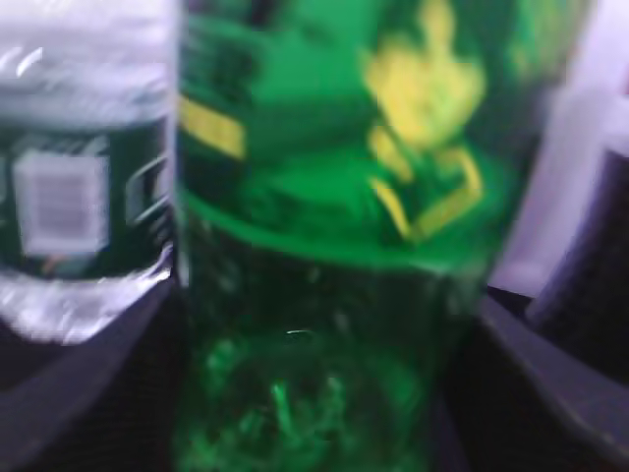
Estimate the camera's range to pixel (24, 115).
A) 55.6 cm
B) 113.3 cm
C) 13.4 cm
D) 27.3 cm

C

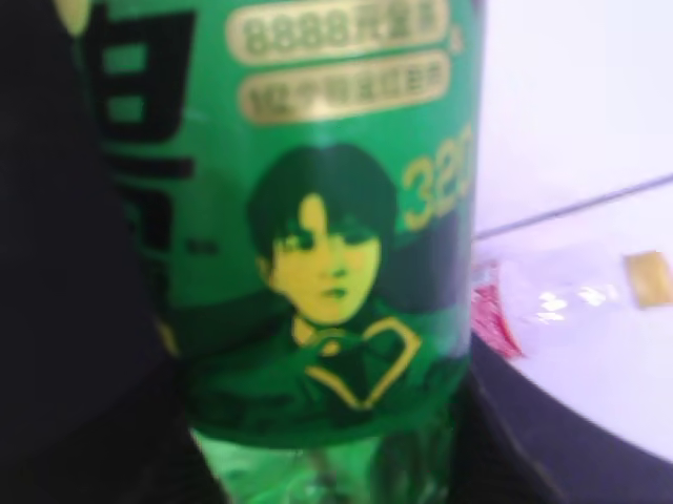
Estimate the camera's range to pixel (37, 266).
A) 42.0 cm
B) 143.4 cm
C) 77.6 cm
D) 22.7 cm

D

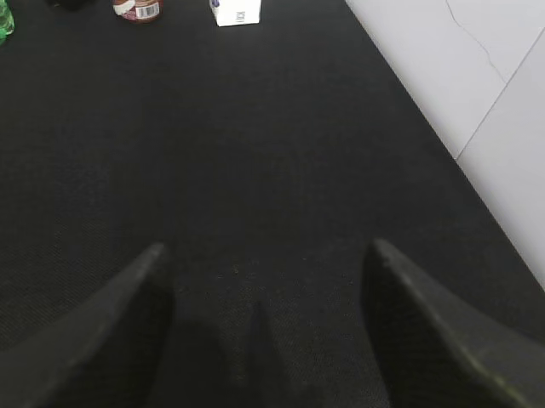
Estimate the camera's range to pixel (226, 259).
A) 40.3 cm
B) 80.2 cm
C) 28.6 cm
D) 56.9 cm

C

